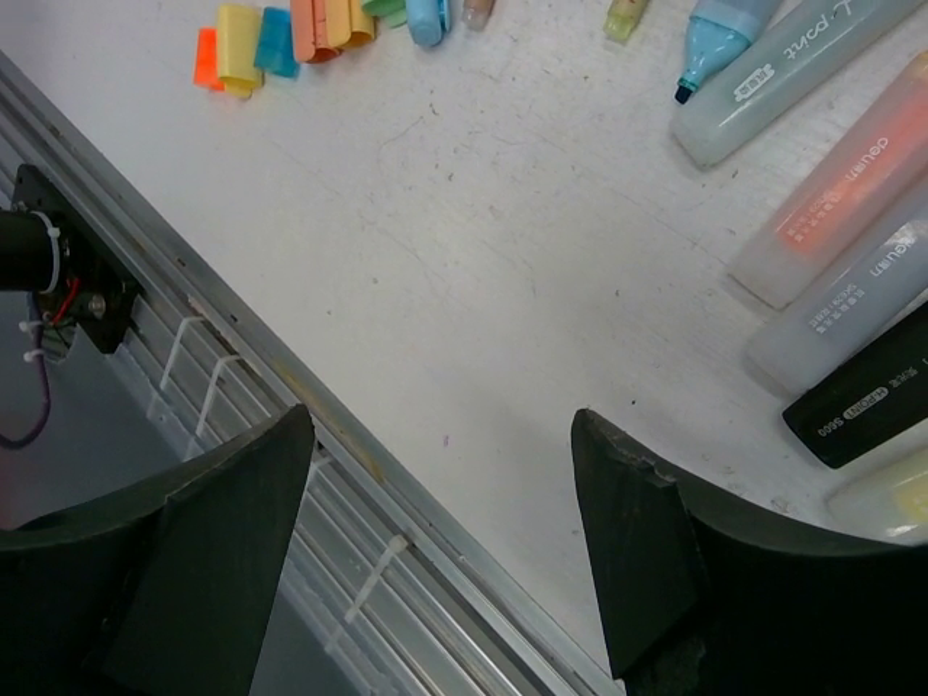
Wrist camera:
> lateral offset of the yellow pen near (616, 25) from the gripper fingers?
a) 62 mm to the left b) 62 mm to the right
b)
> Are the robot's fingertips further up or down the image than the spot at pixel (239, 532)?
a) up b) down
a)
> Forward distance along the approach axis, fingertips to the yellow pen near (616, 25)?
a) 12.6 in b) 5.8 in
b)
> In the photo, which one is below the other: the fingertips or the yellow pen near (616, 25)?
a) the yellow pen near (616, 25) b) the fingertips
b)
